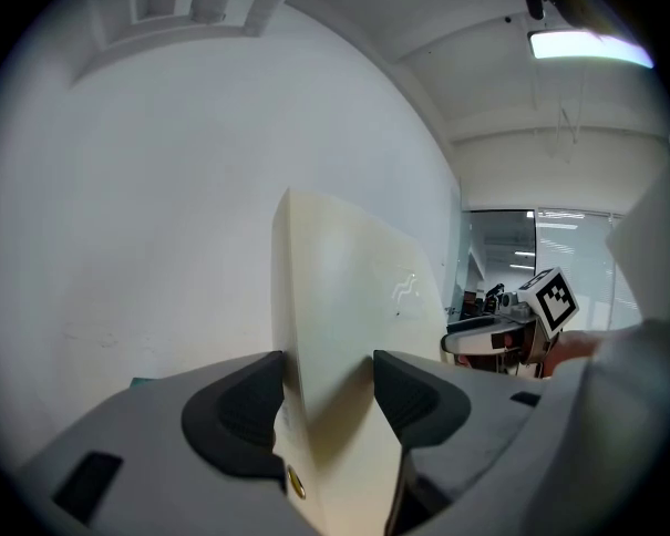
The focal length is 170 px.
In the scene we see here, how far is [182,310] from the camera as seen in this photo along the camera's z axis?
0.328 metres

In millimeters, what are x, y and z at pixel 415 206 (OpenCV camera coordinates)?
(521, -398, 989)

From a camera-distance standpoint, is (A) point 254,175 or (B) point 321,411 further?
(A) point 254,175

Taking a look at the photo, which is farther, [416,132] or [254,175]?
[416,132]

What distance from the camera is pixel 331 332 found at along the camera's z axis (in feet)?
0.318

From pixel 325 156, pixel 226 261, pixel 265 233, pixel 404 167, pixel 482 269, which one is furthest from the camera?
pixel 482 269

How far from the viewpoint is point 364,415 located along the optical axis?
84mm

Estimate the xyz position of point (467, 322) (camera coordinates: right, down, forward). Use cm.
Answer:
(22.1, 9.0, 22.8)

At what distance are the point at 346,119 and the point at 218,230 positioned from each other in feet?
2.224

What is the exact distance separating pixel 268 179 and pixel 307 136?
0.226 metres

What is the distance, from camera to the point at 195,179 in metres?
0.317

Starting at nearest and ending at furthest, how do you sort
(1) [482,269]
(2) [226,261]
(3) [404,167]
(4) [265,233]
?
1. (2) [226,261]
2. (4) [265,233]
3. (3) [404,167]
4. (1) [482,269]

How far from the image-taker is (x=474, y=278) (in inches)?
192.16

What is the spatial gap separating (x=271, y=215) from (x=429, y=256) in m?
1.164

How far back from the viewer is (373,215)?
0.733m

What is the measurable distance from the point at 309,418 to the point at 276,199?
1.662 feet

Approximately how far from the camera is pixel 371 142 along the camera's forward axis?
2.255ft

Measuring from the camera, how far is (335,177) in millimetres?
580

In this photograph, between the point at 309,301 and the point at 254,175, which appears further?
the point at 254,175

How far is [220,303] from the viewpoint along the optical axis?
39.1cm

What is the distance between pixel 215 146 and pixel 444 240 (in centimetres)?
173.4

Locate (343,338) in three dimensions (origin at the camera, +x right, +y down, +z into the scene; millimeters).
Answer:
(6, 44, 98)

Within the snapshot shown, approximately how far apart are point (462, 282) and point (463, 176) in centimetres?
164.9
